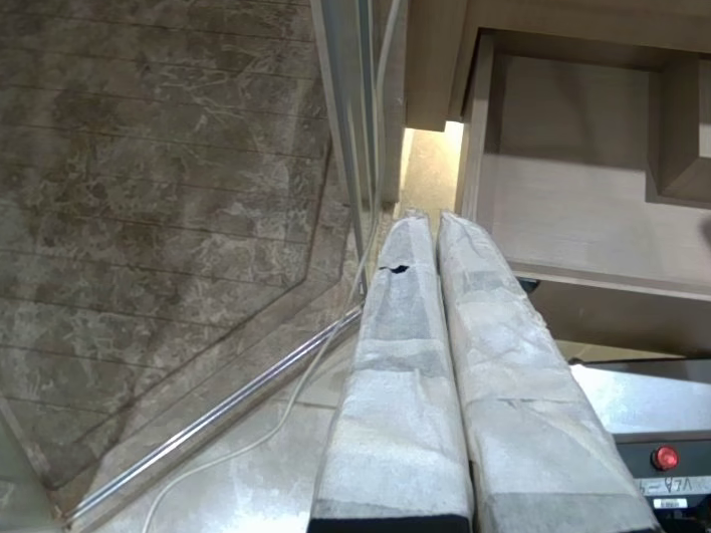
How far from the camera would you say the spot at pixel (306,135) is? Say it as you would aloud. one thousand two hundred eleven millimetres
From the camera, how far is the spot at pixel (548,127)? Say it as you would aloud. eight hundred ninety-seven millimetres
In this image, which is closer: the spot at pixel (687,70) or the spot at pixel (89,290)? the spot at pixel (687,70)
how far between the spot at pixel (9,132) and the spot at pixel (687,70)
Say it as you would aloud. one thousand two hundred twenty-two millimetres
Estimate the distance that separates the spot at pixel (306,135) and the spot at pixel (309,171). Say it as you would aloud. seventy-seven millimetres
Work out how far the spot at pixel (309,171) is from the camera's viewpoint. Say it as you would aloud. one thousand one hundred eighty-three millimetres
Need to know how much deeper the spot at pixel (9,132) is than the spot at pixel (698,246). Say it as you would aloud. four hundred eighty-three millimetres
